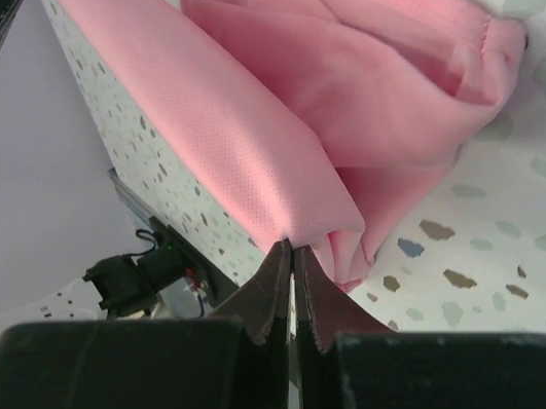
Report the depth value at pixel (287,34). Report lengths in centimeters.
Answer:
about 20.4 cm
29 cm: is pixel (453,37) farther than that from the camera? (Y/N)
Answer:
N
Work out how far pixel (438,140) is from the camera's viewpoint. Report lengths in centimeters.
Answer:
about 16.3 cm
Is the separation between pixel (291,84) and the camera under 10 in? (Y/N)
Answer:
Y
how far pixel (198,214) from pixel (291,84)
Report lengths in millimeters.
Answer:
about 335 mm
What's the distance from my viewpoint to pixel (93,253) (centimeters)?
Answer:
about 89.6 cm
